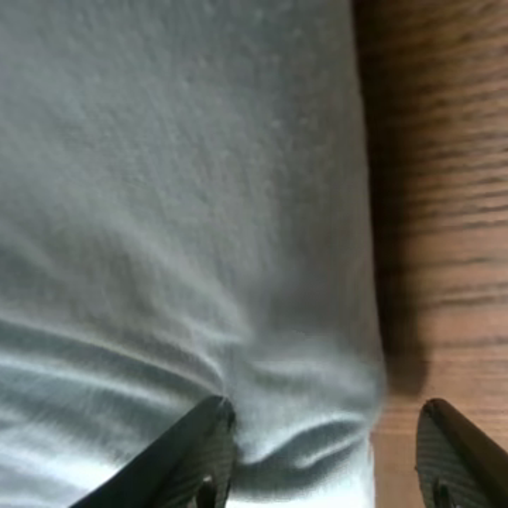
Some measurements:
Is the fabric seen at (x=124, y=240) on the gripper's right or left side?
Left.
